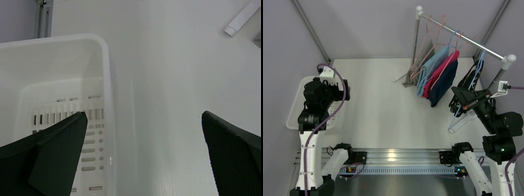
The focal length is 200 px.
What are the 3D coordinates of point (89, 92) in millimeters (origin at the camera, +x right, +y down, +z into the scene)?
(-98, -14, 480)

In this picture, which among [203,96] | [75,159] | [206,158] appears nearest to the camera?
[75,159]

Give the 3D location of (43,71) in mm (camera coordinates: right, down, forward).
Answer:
(-194, -61, 451)

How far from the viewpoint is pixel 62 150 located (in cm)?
11.1

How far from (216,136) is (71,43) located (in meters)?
0.318

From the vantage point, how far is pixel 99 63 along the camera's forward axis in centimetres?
40.8

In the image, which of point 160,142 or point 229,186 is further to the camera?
point 160,142

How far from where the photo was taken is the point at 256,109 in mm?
449

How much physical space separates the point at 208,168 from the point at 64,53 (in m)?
0.382

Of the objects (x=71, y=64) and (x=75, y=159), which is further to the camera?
(x=71, y=64)

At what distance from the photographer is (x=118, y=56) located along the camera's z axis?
526 mm

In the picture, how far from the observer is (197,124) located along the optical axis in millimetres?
453

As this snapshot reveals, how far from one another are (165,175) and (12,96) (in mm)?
394

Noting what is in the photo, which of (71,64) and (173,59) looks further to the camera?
(173,59)

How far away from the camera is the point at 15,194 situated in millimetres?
74

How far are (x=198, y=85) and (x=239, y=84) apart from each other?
99 millimetres

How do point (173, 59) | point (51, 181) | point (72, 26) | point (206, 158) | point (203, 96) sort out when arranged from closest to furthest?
point (51, 181)
point (206, 158)
point (203, 96)
point (173, 59)
point (72, 26)

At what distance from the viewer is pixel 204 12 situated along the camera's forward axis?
0.539m

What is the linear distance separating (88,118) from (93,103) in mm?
35

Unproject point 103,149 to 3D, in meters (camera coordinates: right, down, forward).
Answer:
(-0.058, 0.112, 0.438)

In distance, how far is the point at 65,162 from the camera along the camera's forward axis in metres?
0.116

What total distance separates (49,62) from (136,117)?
0.226 metres

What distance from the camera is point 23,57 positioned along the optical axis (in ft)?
1.304
